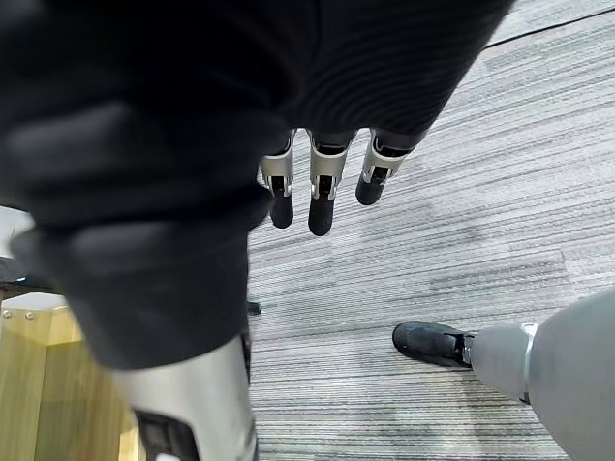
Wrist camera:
Prompt: What's the camera depth reading for the point at [530, 128]? Report lengths in cm. Answer in JSON.
Response: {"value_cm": 57.3}

Prompt: For this image, determine the depth of the point at [370, 284]. Report lengths in cm. Answer in JSON.
Response: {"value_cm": 59.7}

Prompt: The point at [568, 301] or the point at [261, 333]: which one is nearer the camera? Answer in JSON.
Response: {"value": "point at [568, 301]"}

